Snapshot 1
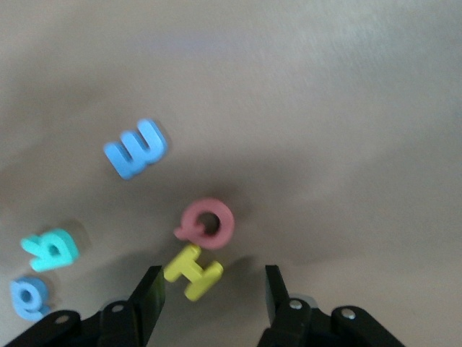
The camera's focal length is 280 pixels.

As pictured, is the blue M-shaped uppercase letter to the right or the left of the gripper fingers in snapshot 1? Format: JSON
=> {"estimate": "left"}
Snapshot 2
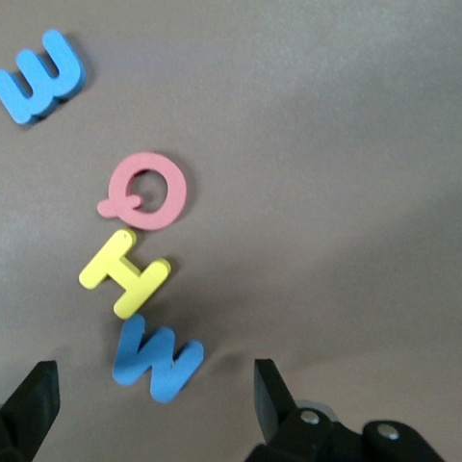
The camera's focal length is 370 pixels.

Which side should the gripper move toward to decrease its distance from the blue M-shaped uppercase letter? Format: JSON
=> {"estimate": "left"}
